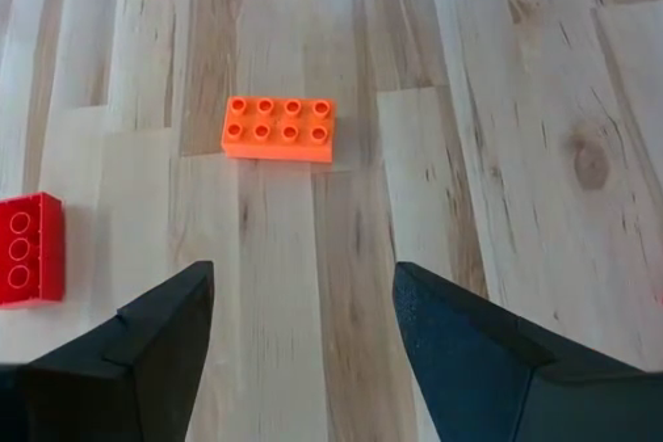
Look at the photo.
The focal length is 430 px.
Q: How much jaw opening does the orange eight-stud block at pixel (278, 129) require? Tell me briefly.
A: Just about 0.035 m.
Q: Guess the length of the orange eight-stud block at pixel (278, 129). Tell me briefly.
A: About 0.063 m.
